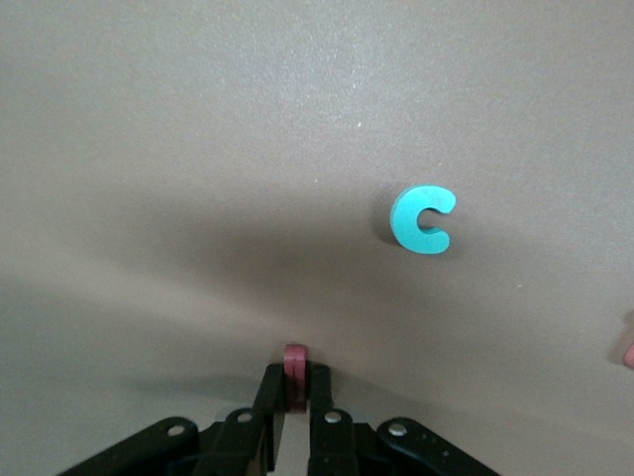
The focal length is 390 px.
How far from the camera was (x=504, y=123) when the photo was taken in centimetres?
13.6

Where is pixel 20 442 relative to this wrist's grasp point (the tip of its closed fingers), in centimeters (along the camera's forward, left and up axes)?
(0.1, 11.9, -2.4)

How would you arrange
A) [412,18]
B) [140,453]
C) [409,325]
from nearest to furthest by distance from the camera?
[140,453] < [412,18] < [409,325]

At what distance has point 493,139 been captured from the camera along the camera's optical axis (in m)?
0.14

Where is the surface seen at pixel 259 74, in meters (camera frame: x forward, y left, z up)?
(0.134, 0.021, 0.059)

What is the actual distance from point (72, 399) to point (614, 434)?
0.23 metres

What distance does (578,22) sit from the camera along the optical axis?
0.423 ft

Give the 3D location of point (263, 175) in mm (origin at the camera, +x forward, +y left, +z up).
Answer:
(141, 21, 25)

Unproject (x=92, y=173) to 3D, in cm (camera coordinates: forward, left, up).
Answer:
(14.2, 8.5, 2.6)

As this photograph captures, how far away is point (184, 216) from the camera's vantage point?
0.474 ft

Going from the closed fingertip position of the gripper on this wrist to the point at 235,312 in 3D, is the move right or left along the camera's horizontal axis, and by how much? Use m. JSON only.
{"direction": "left", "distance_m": 0.023}

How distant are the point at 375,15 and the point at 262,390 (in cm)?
13.7

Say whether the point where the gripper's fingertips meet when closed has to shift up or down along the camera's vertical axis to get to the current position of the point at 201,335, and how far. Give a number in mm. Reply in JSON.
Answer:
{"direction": "up", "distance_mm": 25}

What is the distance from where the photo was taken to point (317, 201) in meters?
0.14

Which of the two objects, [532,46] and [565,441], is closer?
[532,46]

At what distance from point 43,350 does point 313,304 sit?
0.371ft

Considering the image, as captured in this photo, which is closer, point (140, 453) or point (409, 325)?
point (140, 453)

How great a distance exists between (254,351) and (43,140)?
4.40 inches

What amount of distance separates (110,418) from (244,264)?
0.09 meters

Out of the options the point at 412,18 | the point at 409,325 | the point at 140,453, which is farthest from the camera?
the point at 409,325

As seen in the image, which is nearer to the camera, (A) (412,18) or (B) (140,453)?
(B) (140,453)

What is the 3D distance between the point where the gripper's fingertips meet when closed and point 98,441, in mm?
89

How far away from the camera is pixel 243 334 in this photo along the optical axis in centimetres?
15.4

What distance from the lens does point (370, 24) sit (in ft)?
0.43

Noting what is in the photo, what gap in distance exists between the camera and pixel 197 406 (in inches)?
6.32

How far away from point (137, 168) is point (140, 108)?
0.02 metres

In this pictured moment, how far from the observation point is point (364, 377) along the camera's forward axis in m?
0.16
